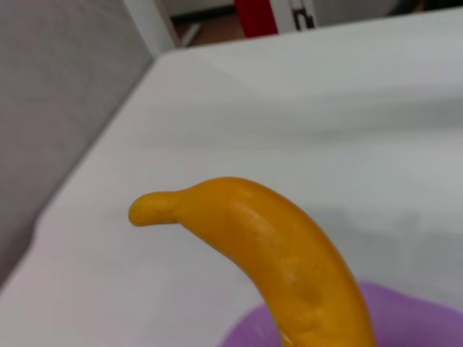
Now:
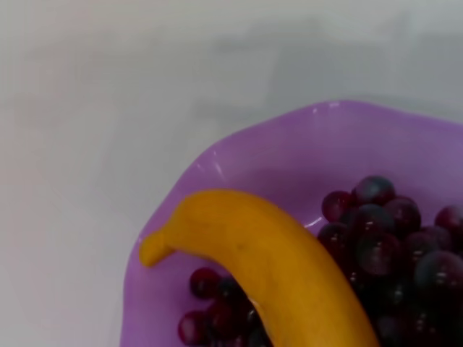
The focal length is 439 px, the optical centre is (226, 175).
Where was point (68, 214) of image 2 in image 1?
out of view
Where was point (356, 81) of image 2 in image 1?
[364, 260]
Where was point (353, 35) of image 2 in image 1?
[360, 223]
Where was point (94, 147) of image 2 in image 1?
[136, 298]
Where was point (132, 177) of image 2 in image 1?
[168, 328]
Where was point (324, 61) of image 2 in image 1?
[337, 241]
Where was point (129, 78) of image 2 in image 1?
[173, 240]
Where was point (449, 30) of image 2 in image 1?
[437, 227]
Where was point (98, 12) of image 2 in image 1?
[151, 184]
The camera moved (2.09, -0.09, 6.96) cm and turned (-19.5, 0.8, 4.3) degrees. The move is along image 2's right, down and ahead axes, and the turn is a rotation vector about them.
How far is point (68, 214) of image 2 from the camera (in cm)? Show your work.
Match in image 1: out of view, so can't triangulate
Depth by eye ≈ 34.9 cm
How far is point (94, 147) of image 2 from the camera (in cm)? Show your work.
Match in image 1: (136, 298)
Lens distortion: small
With the camera's turn undone = (136, 298) rotated by (19.5, -0.8, -4.3) degrees = (137, 152)
Shift in x = 137 - 94 = 43 px
Pixels from centre = 137 - 226 = -89 px
Depth = (focal length * move right - pixels from centre * move ahead) / shift = (439 * 2.09 - (-89) * 6.96) / 43 = (917.51 - (-619.44)) / 43 = 1536.95 / 43 = 35.7 cm
